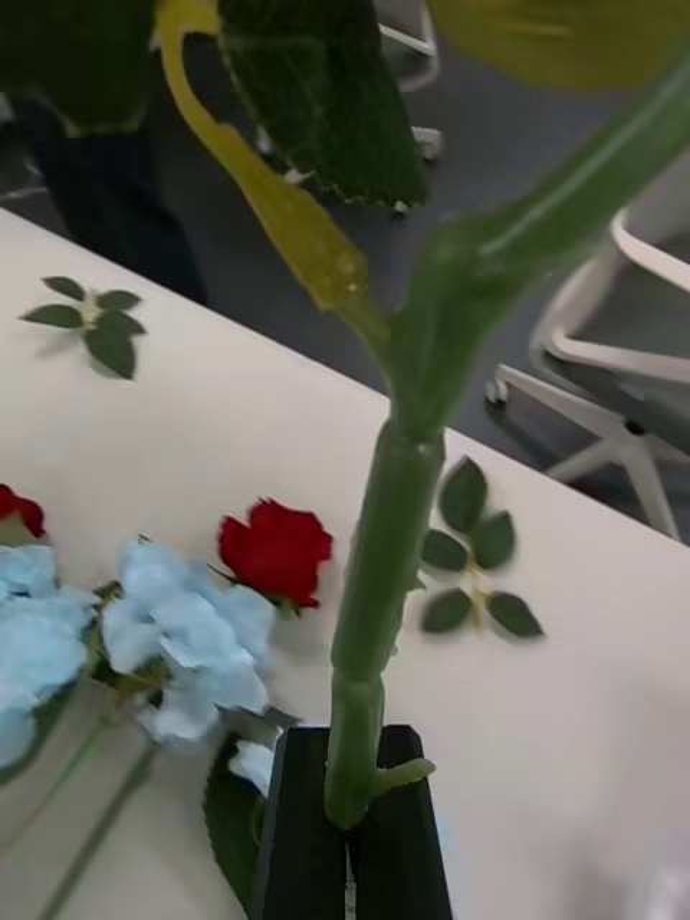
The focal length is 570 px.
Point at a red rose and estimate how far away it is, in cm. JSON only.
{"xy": [276, 548], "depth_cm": 38.3}
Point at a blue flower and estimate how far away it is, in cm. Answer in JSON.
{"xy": [209, 647], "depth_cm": 30.1}
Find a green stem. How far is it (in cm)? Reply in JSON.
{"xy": [140, 771], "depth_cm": 35.9}
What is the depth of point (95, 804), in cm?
34.9
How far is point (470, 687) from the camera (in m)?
0.384
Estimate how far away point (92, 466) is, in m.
0.490
